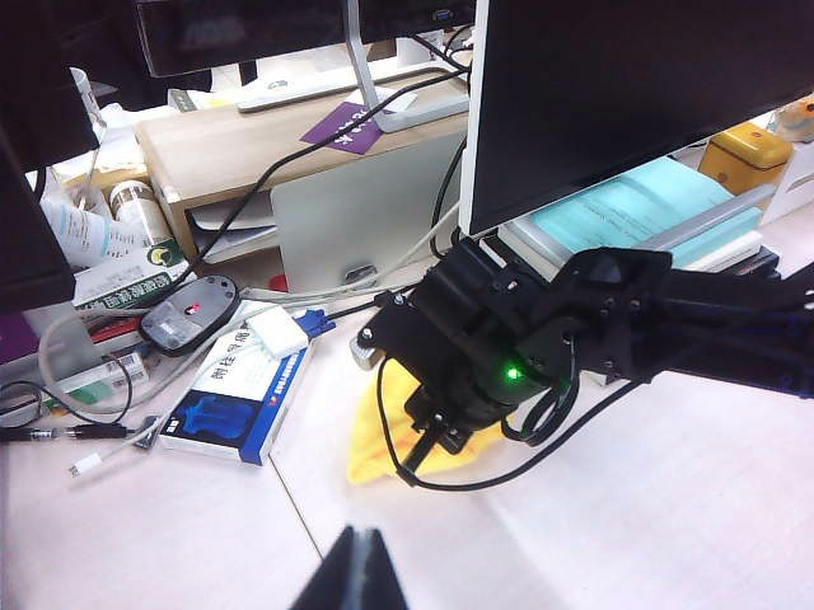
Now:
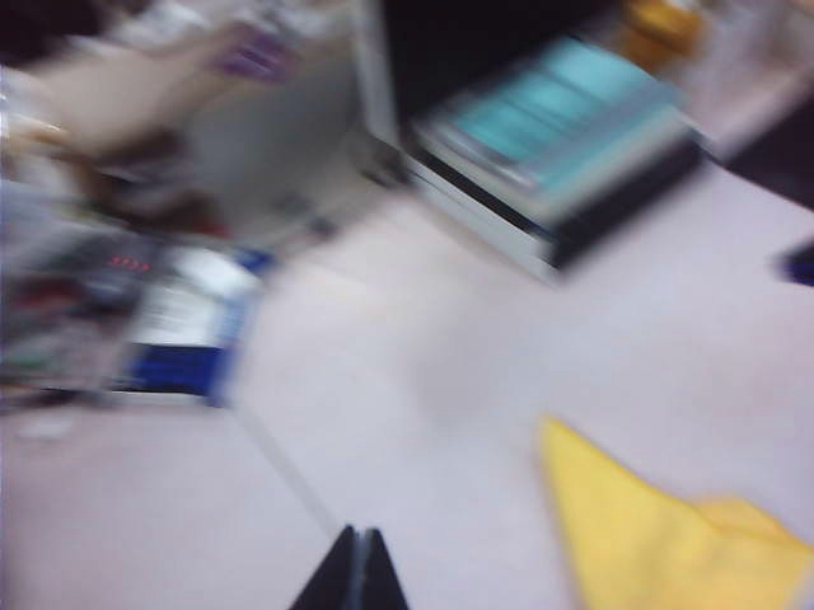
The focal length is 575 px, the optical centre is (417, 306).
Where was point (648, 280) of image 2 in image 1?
[710, 400]
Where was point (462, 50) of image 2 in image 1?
[553, 155]
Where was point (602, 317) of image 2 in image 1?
[659, 433]
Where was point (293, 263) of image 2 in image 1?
[350, 329]
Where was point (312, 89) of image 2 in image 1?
[396, 167]
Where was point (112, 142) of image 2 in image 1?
[202, 194]
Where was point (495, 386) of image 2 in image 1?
[541, 492]
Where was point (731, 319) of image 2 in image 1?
[796, 456]
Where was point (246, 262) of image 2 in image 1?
[307, 322]
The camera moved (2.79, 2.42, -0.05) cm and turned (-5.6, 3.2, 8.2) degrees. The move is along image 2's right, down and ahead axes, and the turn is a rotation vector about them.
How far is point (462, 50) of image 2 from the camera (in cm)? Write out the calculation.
In image 1: (553, 155)
Lens distortion: small
Corrected for the turn = (553, 155) rotated by (5.6, -3.2, -8.2) degrees = (496, 79)
Shift in x = 496 - 462 = 34 px
Pixels from centre = 496 - 417 = 79 px
Depth = (focal length * move right - pixels from centre * move ahead) / shift = (575 * 2.79 - 79 * (-0.05)) / 34 = (1604.25 - (-3.95)) / 34 = 1608.2 / 34 = 47.3 cm
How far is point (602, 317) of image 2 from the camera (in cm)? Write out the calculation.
In image 1: (659, 433)
Lens distortion: small
Corrected for the turn = (659, 433) rotated by (5.6, -3.2, -8.2) degrees = (630, 341)
Shift in x = 630 - 602 = 28 px
Pixels from centre = 630 - 417 = 213 px
Depth = (focal length * move right - pixels from centre * move ahead) / shift = (575 * 2.79 - 213 * (-0.05)) / 28 = (1604.25 - (-10.65)) / 28 = 1614.9 / 28 = 57.7 cm
